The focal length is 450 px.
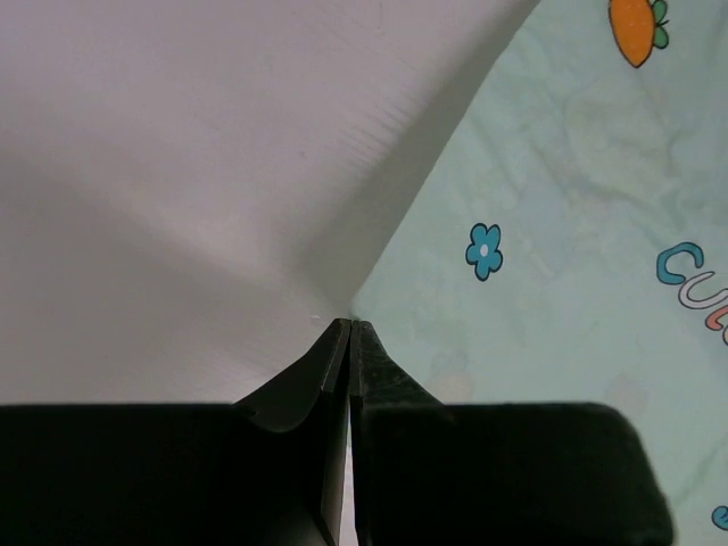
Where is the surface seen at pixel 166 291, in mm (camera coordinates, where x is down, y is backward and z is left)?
(5, -192, 87)

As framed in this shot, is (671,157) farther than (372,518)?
Yes

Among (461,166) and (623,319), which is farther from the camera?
(623,319)

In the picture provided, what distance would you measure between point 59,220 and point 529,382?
0.766 feet

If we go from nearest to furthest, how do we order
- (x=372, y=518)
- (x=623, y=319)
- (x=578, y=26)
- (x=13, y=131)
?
(x=372, y=518)
(x=13, y=131)
(x=578, y=26)
(x=623, y=319)

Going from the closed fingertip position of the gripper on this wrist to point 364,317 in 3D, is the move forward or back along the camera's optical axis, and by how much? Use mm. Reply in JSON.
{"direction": "forward", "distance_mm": 61}

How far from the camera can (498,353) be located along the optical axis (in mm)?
230

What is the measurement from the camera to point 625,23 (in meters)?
0.199

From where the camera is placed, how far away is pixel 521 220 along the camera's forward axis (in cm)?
21.5

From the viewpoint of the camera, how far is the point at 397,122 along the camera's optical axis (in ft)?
0.638

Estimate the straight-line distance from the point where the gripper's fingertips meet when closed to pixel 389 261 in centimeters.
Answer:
6.5

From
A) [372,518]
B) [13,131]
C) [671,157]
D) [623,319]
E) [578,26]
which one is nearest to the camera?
[372,518]

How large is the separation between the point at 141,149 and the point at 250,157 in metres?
0.043

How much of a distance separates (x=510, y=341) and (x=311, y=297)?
10.6 cm

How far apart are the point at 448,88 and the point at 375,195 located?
0.057 meters

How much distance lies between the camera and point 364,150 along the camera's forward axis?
0.194 metres

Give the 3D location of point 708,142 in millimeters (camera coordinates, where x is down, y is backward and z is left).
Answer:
(-69, -222, -172)

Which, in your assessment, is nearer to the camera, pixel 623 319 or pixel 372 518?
pixel 372 518

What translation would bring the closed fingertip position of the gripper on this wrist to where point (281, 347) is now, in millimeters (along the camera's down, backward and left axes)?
(15, -58, 34)

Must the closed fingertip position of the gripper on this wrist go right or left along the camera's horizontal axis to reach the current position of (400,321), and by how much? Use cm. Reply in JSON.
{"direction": "right", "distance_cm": 2.2}

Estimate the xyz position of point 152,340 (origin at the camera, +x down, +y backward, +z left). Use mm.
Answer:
(27, -196, 95)

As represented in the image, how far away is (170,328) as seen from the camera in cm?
19.6

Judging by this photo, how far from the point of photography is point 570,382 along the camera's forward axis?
0.797 feet

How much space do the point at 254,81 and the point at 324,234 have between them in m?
0.069

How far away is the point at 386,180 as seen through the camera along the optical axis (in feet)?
0.653

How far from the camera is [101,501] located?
0.098ft
